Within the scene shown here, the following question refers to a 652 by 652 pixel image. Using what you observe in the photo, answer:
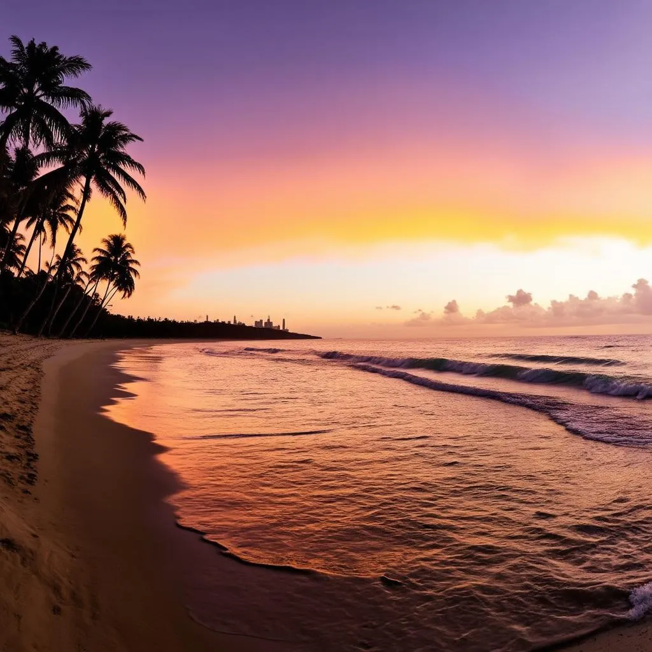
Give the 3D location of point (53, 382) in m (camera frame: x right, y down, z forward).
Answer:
(-8.17, 1.71, 13.80)

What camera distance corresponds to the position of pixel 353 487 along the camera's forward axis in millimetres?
6195

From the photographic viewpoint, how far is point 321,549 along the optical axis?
440 centimetres

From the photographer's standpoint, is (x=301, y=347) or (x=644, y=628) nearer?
(x=644, y=628)

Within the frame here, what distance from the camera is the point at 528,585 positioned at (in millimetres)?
3738

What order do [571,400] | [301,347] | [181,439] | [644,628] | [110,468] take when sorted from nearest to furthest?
[644,628] < [110,468] < [181,439] < [571,400] < [301,347]

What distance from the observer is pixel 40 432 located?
7434 mm

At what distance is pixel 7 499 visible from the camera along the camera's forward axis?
4367mm

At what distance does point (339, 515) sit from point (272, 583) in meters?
1.56

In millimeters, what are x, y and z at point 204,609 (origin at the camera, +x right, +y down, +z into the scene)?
(-897, 2087, 3381)

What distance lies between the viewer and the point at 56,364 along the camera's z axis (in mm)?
19625

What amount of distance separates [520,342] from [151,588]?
6908 centimetres

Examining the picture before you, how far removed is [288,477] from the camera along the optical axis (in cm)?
660

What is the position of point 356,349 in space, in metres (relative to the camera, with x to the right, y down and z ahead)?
(4.32, 3.32, 65.56)

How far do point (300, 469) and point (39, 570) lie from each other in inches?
159

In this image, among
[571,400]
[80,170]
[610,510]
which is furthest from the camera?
[80,170]

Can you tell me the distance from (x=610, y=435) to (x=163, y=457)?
877 centimetres

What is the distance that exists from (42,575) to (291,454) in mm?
4753

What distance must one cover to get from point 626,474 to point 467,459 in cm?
224

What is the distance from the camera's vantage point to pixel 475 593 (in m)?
3.63

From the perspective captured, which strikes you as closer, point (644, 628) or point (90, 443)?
point (644, 628)

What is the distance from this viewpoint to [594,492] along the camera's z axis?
5.94 metres

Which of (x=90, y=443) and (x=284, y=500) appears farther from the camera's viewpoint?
(x=90, y=443)
